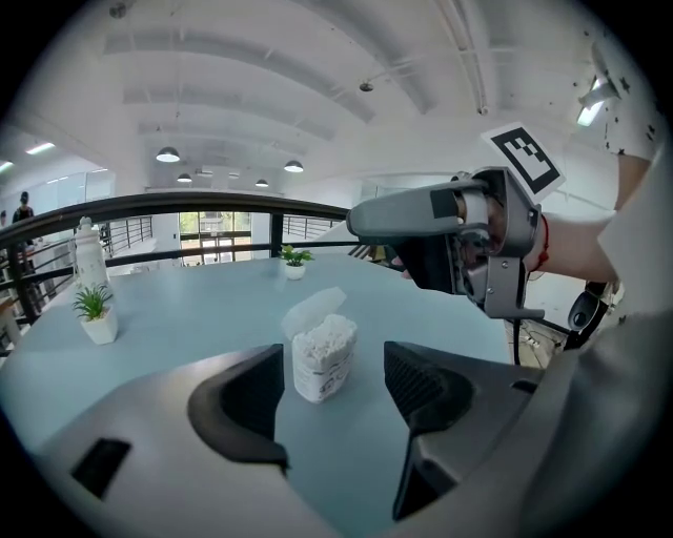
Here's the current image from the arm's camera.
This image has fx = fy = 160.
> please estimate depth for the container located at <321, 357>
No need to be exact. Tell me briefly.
The distance from the camera to the container located at <321, 357> is 5 inches.
